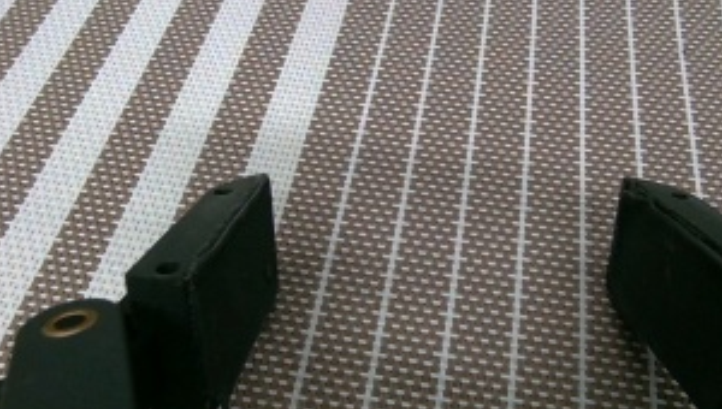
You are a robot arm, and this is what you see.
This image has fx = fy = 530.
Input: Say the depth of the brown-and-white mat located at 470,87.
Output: 0.126 metres.
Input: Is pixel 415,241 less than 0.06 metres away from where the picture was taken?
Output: Nope.
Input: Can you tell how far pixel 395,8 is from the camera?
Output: 0.141 metres.
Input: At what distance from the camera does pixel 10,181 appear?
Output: 0.122 metres.
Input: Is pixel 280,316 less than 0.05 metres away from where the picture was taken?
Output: Nope.
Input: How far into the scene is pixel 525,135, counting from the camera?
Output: 0.119 metres.
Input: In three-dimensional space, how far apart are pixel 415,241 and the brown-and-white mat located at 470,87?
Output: 0.044 metres.
